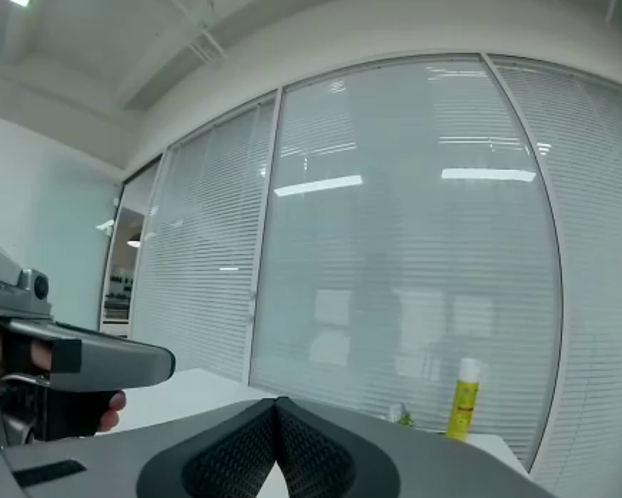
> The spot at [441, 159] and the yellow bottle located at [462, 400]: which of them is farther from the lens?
The spot at [441, 159].
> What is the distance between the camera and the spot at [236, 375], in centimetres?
75.2 centimetres.
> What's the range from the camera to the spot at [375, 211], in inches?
30.1 inches.
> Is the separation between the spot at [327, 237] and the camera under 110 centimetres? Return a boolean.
True
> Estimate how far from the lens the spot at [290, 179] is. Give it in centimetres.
94.4 centimetres.
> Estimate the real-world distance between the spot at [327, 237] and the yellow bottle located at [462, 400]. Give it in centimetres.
65.3 centimetres.
